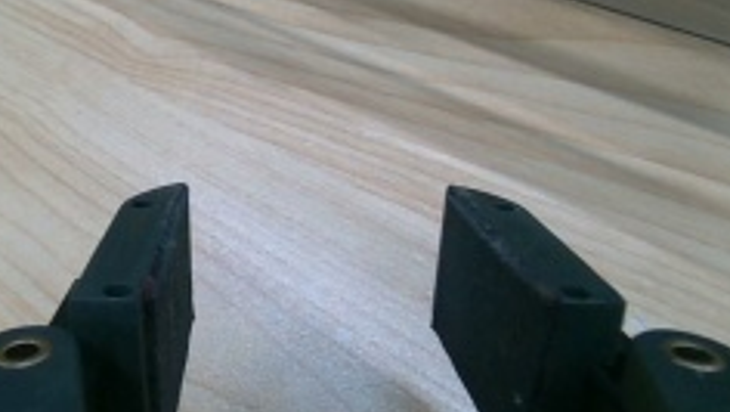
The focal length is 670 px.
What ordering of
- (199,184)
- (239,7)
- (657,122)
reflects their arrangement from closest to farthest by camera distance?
(199,184) → (657,122) → (239,7)

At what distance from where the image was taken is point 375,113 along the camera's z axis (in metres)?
0.164

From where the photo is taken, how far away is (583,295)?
3.01 inches

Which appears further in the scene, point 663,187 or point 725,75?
point 725,75

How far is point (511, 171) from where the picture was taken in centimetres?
15.5

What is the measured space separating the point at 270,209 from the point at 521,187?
54 millimetres

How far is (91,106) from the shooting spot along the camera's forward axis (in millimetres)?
161

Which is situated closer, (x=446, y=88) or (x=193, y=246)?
(x=193, y=246)

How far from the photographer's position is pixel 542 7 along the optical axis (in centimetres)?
19.3

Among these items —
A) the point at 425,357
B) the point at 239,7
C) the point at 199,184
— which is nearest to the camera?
the point at 425,357

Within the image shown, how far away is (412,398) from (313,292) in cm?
2.7

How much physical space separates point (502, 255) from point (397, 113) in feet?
0.274

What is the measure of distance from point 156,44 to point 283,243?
75mm

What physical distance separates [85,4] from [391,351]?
13.6 cm

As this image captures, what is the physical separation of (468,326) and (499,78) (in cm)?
9.4

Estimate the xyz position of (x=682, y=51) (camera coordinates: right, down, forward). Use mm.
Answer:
(79, -39, 184)

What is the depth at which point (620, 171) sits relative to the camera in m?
0.157

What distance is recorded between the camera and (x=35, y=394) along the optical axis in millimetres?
57

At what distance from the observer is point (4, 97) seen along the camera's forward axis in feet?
0.530

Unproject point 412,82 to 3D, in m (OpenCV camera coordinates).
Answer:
(0.011, -0.031, 0.172)

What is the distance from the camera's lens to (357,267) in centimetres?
13.6

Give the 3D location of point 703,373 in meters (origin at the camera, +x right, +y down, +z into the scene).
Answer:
(0.032, 0.016, 0.070)

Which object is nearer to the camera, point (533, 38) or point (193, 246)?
point (193, 246)
